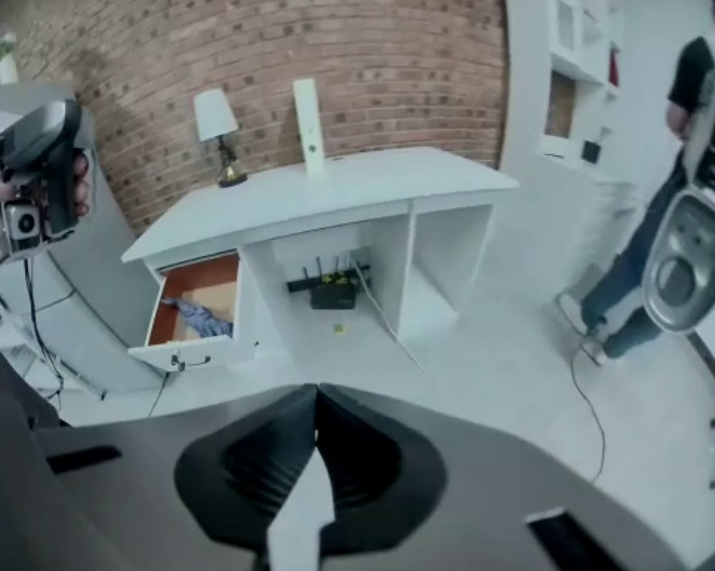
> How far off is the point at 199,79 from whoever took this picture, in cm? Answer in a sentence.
It's roughly 56.0cm from the lens.
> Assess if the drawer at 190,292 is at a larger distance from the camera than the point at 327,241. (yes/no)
No
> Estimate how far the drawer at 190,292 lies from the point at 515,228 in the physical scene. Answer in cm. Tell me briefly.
Best guess: 170.9cm.
